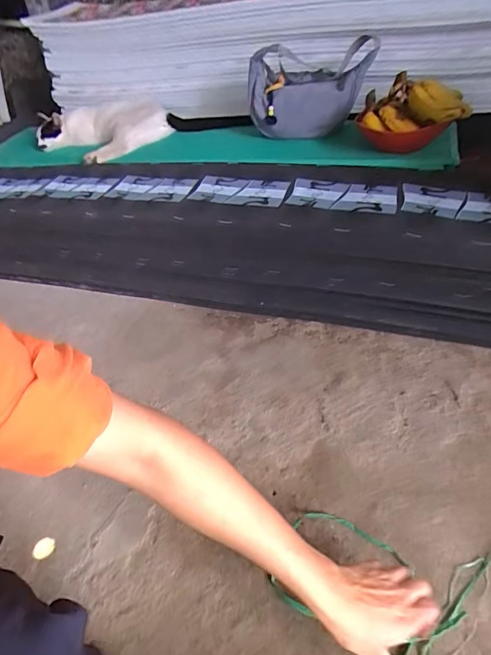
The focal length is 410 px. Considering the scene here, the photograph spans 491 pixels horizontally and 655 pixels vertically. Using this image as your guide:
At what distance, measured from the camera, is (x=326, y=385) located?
2.268ft

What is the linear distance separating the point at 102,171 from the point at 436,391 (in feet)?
3.114

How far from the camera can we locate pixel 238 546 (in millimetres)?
335

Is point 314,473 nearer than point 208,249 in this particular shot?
Yes

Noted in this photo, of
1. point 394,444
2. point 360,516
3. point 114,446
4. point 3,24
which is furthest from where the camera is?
point 3,24

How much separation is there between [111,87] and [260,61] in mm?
564

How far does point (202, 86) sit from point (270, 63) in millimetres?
224

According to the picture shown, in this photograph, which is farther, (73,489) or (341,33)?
(341,33)

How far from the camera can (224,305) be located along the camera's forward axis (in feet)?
2.869

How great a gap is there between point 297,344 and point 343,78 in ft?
2.391

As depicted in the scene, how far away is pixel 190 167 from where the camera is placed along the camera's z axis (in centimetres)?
97.0

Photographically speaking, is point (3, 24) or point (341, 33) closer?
point (341, 33)

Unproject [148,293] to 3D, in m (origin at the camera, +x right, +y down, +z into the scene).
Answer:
(-0.221, -0.077, 0.935)

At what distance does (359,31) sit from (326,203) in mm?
549

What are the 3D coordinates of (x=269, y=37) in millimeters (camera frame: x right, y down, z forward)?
(62, -759, 1072)

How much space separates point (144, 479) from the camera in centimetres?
31.0

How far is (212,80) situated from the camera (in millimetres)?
1161

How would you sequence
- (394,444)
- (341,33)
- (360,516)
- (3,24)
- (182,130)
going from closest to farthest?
(360,516) → (394,444) → (341,33) → (182,130) → (3,24)

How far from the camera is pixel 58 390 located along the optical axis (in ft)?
0.764

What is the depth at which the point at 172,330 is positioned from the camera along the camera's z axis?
835 mm

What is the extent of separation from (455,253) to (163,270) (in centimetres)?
55.6

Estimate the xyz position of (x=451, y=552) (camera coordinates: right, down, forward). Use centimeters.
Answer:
(24.5, 26.7, 48.6)

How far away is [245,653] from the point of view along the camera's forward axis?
0.437 meters
